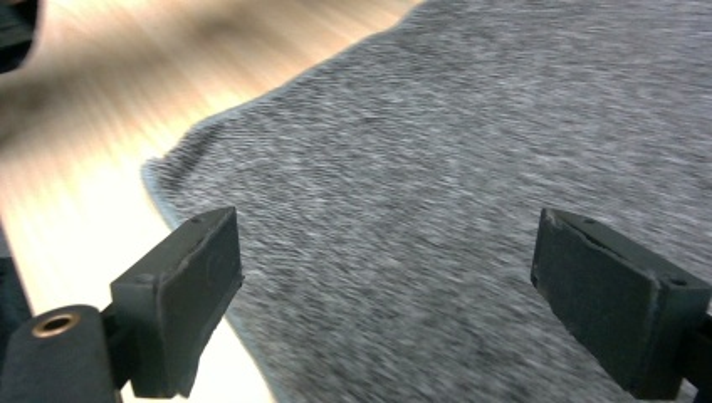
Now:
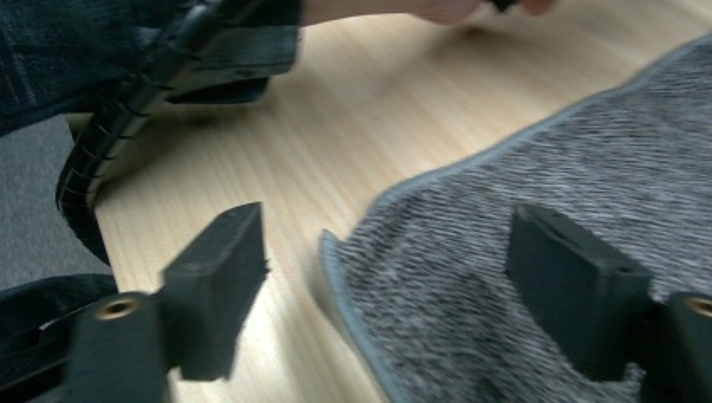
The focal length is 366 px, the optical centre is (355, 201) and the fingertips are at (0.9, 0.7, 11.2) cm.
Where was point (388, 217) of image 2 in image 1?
[193, 139]
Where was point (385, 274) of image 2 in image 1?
[192, 179]
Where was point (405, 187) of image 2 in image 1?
[212, 119]
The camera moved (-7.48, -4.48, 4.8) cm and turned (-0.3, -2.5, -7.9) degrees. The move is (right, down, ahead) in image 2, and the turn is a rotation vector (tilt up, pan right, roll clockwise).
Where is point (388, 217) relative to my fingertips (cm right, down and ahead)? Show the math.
In image 1: (193, 139)
Lens distortion: small
Corrected for the turn = (193, 139) rotated by (0.3, 2.5, 7.9) degrees = (221, 118)
Parallax in x = 221 - 388 = -167 px
Pixels from centre = 221 - 355 = -134 px
Depth = (focal length * move right - pixels from centre * move ahead) / parallax = (366 * (-7.48) - (-134) * 4.8) / (-167) = (-2737.68 - (-643.2)) / (-167) = -2094.48 / (-167) = 12.5 cm
Right of the camera = (x - centre x) * depth / focal length = (388 - 355) * 12.5 / 366 = 1.1 cm
Down from the camera = (y - centre y) * depth / focal length = (217 - 201) * 12.5 / 366 = 0.5 cm
Offset = (right, down, depth) - fingertips = (1.1, 0.5, 12.5) - (0.9, 0.7, 11.2) = (0.2, -0.2, 1.3) cm
Would closing now pinch that exact spot? maybe
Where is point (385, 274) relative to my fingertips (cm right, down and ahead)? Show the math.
In image 1: (192, 179)
Lens distortion: small
Corrected for the turn = (192, 179) rotated by (0.3, 2.5, 7.9) degrees = (215, 157)
Parallax in x = 215 - 385 = -170 px
Pixels from centre = 215 - 355 = -140 px
Depth = (focal length * move right - pixels from centre * move ahead) / parallax = (366 * (-7.48) - (-140) * 4.8) / (-170) = (-2737.68 - (-672)) / (-170) = -2065.68 / (-170) = 12.2 cm
Right of the camera = (x - centre x) * depth / focal length = (385 - 355) * 12.2 / 366 = 1.0 cm
Down from the camera = (y - centre y) * depth / focal length = (274 - 201) * 12.2 / 366 = 2.4 cm
Offset = (right, down, depth) - fingertips = (1.0, 2.4, 12.2) - (0.9, 0.7, 11.2) = (0.1, 1.7, 1.0) cm
Would closing now pinch that exact spot? no
